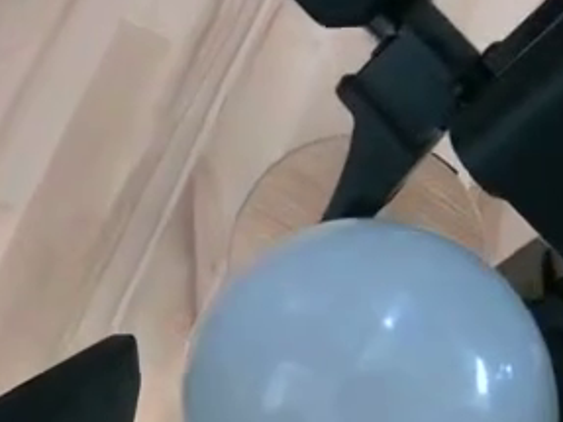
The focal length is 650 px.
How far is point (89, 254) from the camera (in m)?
0.442
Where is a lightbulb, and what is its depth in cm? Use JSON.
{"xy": [367, 407], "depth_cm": 9.1}
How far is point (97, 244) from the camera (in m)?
0.444
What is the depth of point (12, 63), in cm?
45.8
